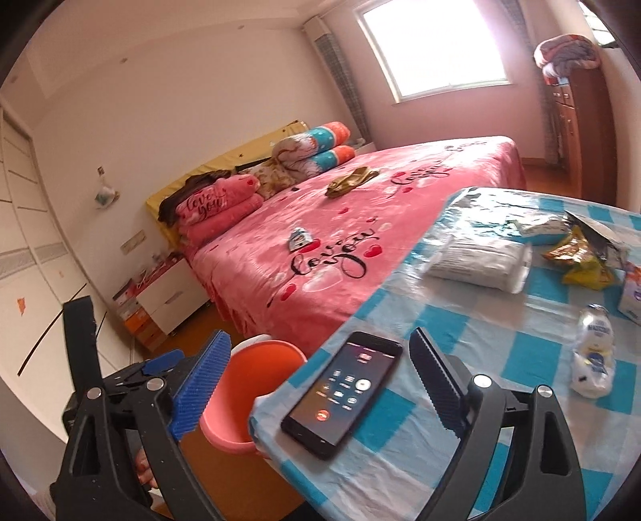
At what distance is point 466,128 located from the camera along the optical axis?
2.021 m

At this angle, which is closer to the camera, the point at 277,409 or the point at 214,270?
the point at 277,409

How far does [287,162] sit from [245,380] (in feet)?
6.506

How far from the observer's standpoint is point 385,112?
2.566 meters

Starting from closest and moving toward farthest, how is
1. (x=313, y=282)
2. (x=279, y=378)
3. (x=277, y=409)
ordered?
1. (x=277, y=409)
2. (x=279, y=378)
3. (x=313, y=282)

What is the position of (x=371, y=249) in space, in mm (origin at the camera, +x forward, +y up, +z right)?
(628, 40, 125)

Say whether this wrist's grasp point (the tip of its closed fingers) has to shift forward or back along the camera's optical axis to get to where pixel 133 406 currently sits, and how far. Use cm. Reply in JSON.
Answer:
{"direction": "back", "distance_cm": 7.9}

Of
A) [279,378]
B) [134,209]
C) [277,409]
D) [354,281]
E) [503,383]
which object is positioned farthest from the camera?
[134,209]

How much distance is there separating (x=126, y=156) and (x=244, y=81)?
1.471m

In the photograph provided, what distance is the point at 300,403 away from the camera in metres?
0.215

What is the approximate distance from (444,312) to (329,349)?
0.136 metres

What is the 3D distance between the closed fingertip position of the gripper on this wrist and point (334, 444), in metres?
0.121

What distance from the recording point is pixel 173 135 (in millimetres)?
1718

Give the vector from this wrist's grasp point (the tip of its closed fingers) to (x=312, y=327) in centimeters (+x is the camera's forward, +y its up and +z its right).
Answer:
(37.2, -9.3, -2.3)

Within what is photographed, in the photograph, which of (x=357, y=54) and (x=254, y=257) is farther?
(x=357, y=54)

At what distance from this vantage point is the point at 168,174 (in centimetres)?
177.3

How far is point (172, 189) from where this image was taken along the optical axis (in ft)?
5.787

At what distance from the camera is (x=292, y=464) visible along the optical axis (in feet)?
0.541

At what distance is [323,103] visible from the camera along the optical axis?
8.854ft

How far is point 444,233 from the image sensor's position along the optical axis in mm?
365

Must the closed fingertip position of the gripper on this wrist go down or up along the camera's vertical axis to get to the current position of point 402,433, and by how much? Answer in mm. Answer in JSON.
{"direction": "down", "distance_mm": 102}

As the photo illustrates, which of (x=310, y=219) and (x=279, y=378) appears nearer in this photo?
(x=279, y=378)

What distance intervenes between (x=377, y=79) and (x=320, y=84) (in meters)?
0.769

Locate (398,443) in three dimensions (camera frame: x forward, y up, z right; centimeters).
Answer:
(15.5, -14.5, 6.2)

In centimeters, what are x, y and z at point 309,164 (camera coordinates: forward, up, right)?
(200.1, 86.6, -11.6)

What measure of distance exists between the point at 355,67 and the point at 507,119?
1.930 m

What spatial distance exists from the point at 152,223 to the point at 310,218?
158.2 cm
